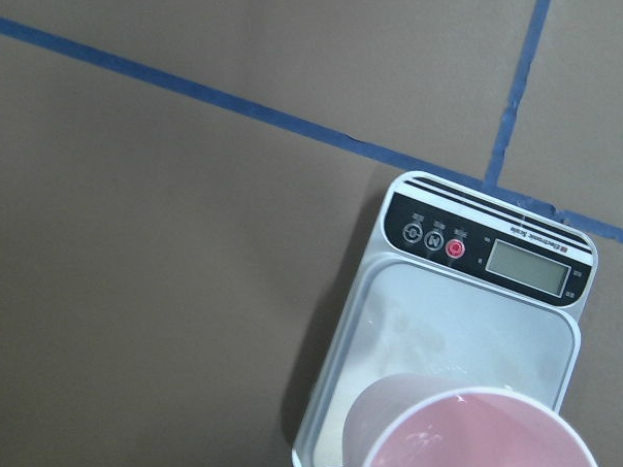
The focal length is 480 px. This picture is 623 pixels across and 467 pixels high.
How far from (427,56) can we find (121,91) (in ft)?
0.654

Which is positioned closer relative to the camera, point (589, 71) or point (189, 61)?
point (189, 61)

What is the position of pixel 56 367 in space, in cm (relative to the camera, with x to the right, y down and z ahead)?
(-16.0, 8.4, 30.1)

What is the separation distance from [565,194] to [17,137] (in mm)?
360

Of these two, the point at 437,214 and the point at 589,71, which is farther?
the point at 589,71

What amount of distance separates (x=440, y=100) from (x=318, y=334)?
0.577 feet

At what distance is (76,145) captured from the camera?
0.302 m

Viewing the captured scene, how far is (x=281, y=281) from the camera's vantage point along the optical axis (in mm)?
313

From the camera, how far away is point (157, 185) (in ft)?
1.003

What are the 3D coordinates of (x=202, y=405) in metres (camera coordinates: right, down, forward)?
(-0.070, 0.111, 0.308)

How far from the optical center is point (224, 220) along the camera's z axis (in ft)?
1.015

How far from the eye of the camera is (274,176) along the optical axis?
31.2cm

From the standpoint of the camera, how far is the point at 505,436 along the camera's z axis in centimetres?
21.2

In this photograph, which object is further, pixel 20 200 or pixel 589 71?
pixel 589 71

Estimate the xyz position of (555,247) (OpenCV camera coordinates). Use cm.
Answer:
(15.8, 0.9, 30.9)

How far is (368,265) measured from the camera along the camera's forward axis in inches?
11.67

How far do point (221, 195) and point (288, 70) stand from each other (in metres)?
0.092

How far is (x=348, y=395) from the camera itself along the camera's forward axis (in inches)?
11.51

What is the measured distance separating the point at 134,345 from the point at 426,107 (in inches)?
9.64

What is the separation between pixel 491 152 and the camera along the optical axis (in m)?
0.324

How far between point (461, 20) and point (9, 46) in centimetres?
28.9
